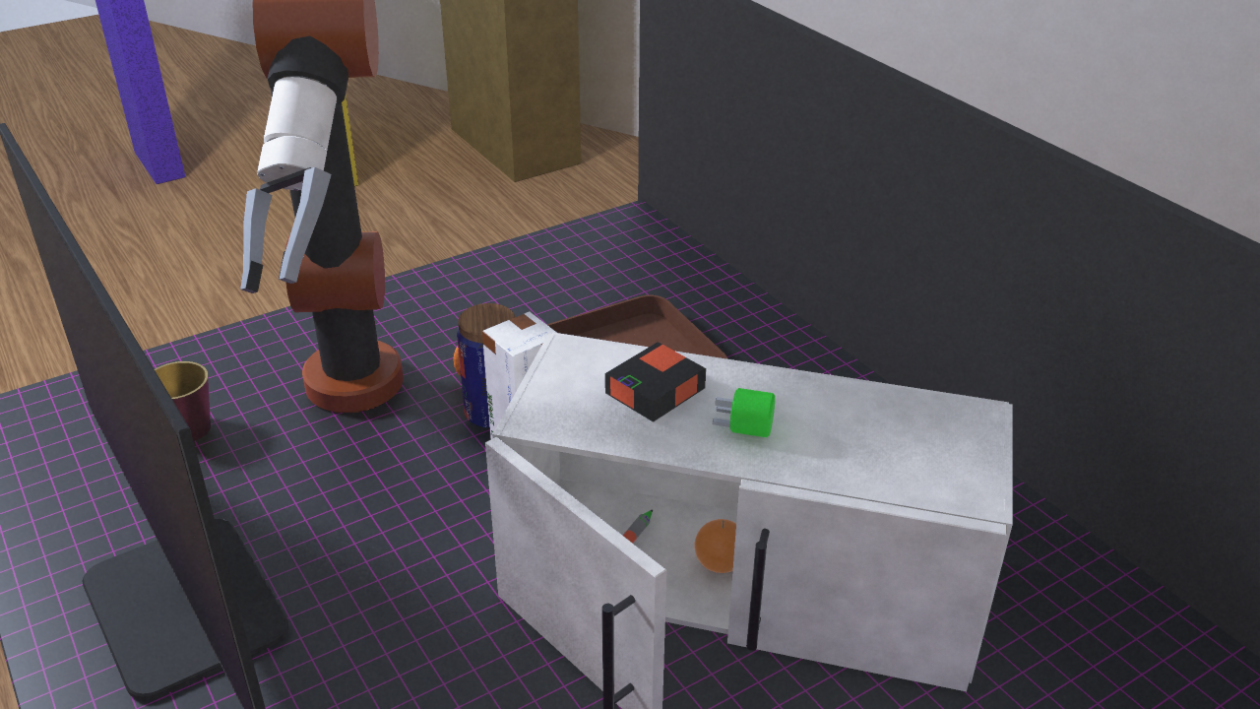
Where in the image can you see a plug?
(747, 412)

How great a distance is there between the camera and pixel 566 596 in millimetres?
1196

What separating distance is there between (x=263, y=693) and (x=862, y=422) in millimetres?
670

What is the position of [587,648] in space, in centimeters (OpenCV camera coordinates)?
(-4.3, 29.6, 120.8)

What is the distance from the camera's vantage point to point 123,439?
1.222 metres

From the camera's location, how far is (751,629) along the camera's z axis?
119.9cm

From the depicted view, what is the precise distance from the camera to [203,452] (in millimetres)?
1525

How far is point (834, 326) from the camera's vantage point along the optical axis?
1.719m

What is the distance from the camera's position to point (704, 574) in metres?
1.346

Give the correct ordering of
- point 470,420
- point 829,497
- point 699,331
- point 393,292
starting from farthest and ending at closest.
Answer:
point 393,292 → point 699,331 → point 470,420 → point 829,497

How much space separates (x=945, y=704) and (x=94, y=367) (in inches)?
36.83

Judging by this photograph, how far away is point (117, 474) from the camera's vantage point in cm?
149.1

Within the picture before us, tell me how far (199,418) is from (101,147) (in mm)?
3228

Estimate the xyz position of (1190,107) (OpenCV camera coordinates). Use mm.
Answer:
(1611, -709, 3445)

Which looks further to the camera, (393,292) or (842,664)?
(393,292)

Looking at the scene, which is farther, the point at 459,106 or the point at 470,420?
the point at 459,106

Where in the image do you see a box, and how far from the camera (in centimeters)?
(655, 381), 123.3 centimeters

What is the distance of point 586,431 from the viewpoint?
121.0 centimetres

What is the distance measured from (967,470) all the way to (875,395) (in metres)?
0.137
